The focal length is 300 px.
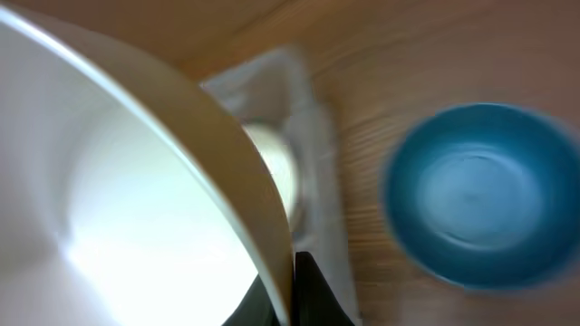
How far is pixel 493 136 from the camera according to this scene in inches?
11.77

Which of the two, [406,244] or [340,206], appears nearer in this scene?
[406,244]

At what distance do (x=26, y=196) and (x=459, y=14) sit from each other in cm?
44.9

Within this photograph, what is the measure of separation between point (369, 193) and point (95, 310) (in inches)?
12.00

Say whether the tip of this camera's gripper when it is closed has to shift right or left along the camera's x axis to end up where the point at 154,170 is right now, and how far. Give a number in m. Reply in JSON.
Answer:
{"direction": "left", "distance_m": 0.055}

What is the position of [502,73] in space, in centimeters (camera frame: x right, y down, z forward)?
(24.0, -9.8, 32.5)

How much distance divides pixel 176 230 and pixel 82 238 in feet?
0.168

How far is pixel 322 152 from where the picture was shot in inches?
16.25

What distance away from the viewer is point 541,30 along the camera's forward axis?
1.035 feet

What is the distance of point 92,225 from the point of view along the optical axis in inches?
5.46

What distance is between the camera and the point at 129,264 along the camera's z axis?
0.464 feet

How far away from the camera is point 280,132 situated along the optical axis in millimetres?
452

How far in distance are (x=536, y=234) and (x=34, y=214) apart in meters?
0.380

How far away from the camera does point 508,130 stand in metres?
0.283

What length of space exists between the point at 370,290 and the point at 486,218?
0.150 metres

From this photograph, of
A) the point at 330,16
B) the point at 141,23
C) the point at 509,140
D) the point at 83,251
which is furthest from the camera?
the point at 141,23

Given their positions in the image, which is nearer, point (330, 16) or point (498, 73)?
point (498, 73)

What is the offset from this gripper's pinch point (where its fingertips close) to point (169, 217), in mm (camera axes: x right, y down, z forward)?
(-52, -10, 35)

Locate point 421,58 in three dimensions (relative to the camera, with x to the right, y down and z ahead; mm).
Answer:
(172, -132, 373)

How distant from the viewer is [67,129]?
0.121 m

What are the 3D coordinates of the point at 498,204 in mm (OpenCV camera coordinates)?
(217, 44, 299)

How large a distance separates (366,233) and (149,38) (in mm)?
531

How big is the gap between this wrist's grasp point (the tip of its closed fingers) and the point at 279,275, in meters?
0.028

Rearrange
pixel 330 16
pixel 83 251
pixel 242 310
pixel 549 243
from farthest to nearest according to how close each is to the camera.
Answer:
pixel 330 16, pixel 549 243, pixel 83 251, pixel 242 310

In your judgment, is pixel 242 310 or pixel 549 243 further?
pixel 549 243

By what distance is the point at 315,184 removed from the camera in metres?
0.409

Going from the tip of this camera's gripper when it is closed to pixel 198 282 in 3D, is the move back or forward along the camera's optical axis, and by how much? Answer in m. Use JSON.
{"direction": "forward", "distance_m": 0.037}
